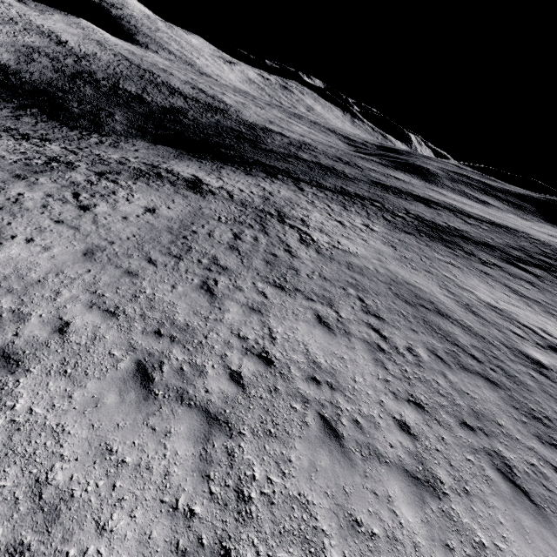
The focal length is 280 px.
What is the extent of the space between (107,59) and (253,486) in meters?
109

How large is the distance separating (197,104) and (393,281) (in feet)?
271

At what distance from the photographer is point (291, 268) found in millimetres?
12984

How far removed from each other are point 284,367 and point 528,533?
551 centimetres

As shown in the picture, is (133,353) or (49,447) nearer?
(49,447)

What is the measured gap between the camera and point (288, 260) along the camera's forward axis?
13.7 m

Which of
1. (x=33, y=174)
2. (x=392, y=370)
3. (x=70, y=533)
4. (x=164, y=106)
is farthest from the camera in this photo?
(x=164, y=106)

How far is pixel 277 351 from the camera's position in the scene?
25.1 feet

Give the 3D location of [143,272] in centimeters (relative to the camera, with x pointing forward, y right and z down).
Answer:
(927, -450, -19)

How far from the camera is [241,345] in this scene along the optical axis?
24.4ft

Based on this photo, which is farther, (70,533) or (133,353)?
(133,353)

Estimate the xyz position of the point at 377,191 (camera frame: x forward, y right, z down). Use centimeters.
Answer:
(4362, 1547, -1370)

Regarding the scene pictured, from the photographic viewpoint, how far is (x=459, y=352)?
10375mm

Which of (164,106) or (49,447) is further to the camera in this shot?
(164,106)

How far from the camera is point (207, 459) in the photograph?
4.74 meters

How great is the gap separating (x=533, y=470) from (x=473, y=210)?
5264cm

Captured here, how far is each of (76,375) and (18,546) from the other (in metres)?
2.60

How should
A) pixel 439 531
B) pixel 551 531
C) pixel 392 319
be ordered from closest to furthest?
pixel 439 531, pixel 551 531, pixel 392 319

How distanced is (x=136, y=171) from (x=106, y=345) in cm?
2215

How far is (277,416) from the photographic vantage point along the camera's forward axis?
5848mm

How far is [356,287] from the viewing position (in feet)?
42.8

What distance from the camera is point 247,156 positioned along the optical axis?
4550 cm

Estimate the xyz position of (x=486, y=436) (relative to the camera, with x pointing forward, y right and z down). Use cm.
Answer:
(705, 526, 400)
